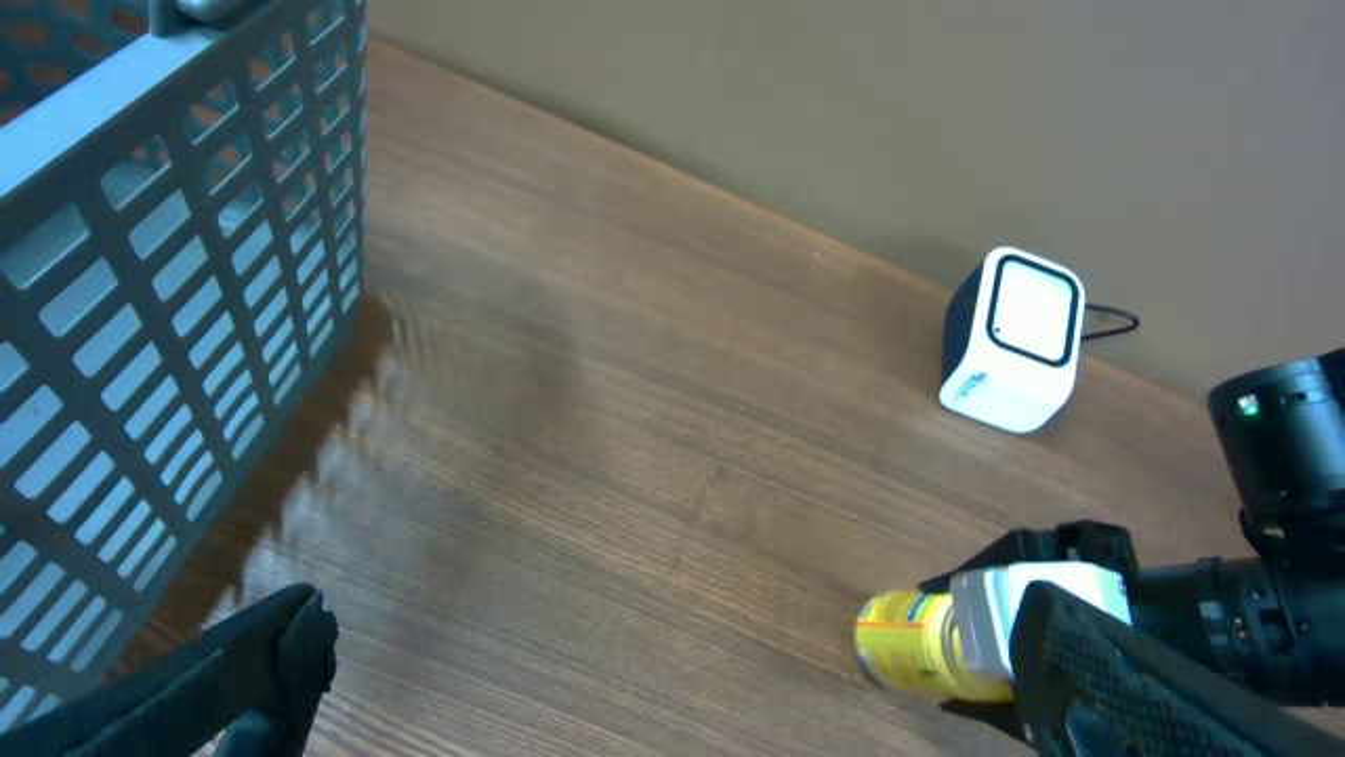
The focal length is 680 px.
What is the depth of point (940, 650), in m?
0.342
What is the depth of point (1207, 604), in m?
0.271
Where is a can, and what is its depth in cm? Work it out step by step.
Position in the image: (908, 640)
Endpoints: (931, 693), (939, 593)
Size in pixels = √((939 − 931)² + (693 − 593)²) = 100 px
Real size ≈ 5.4 cm
Distance = focal length × real size ÷ size in pixels = 680 × 5.4 ÷ 100 = 36.7 cm
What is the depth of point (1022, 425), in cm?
54.6
